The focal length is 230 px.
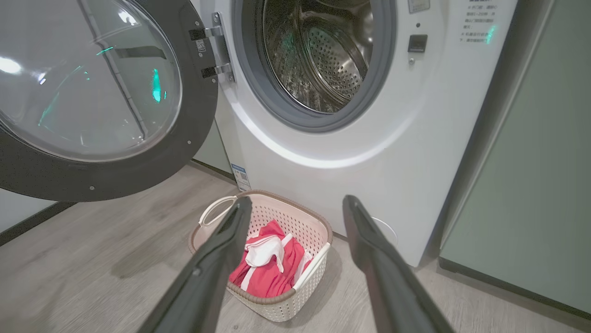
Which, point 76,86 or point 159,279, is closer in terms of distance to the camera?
point 76,86

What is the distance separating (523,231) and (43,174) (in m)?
0.836

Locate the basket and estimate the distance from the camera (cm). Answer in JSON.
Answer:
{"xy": [279, 300], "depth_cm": 38.5}

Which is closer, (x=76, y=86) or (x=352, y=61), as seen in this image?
(x=76, y=86)

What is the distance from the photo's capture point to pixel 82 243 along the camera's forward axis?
0.754 m

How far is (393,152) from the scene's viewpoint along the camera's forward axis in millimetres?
406

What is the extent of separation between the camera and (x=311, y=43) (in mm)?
768

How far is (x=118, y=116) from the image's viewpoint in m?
0.433

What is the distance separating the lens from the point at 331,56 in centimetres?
76.3

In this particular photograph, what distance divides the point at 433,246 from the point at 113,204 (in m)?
1.178

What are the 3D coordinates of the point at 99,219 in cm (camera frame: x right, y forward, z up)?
(-75.9, 85.0, -12.9)

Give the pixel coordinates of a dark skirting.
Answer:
[32, 222]

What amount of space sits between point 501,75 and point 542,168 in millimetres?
144

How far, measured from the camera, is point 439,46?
295mm

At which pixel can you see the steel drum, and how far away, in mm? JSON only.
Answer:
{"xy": [318, 55], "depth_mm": 781}

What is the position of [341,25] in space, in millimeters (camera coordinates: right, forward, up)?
(144, 703, 507)

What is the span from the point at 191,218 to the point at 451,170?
0.779 metres

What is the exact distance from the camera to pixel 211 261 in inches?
2.87

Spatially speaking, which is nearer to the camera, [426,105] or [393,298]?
[393,298]

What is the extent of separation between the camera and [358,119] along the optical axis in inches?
17.10
